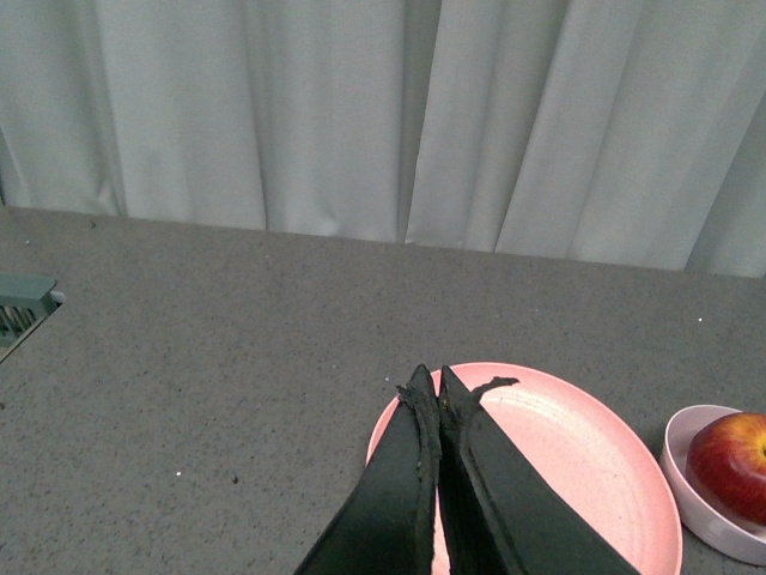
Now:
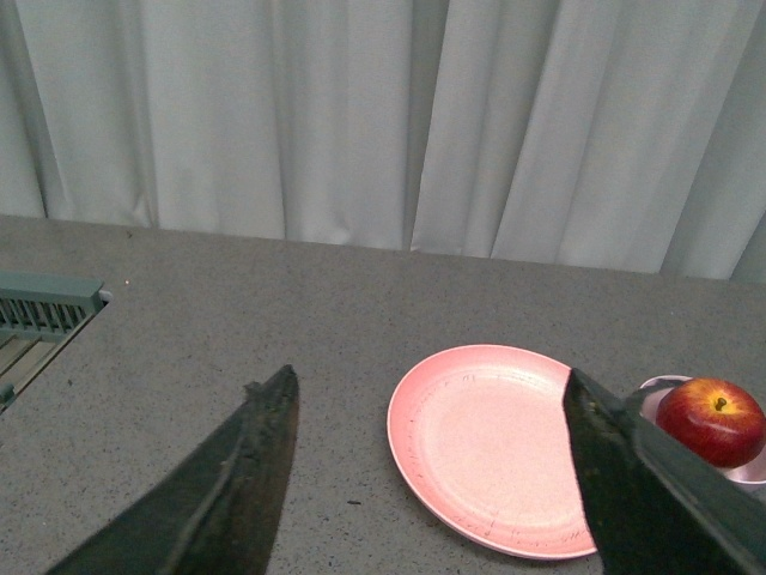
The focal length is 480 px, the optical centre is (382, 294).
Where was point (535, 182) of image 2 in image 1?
[547, 168]
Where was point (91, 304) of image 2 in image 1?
[41, 307]
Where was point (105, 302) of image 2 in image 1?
[58, 304]
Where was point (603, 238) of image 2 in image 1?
[622, 232]
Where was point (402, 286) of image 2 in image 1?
[394, 286]
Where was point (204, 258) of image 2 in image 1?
[173, 252]
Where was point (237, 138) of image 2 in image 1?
[208, 116]
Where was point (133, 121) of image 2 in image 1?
[91, 96]
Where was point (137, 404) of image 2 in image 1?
[77, 433]
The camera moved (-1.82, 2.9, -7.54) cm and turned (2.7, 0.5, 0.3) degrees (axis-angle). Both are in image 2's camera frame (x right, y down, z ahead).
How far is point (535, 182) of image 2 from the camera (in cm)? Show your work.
Match in image 1: (547, 168)
Lens distortion: small
Without the rotation = (547, 168) rotated by (-2.7, -0.5, -0.3) degrees = (540, 191)
Parallax in y = 191 − 182 = 9 px, too small to triangulate
Depth ≈ 67.4 cm
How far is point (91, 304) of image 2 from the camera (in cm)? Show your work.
Match in image 1: (41, 307)
Lens distortion: small
Without the rotation = (41, 307) rotated by (-2.7, -0.5, -0.3) degrees = (34, 332)
Parallax in x = 34 − 91 = -57 px
Pixels from centre = 34 − 382 = -348 px
Depth = (focal length × move right − pixels from centre × move ahead) / parallax = (480 × (-1.82) − (-348) × (-7.54)) / (-57) = (-873.6 − 2623.92) / (-57) = -3497.52 / (-57) = 61.4 cm
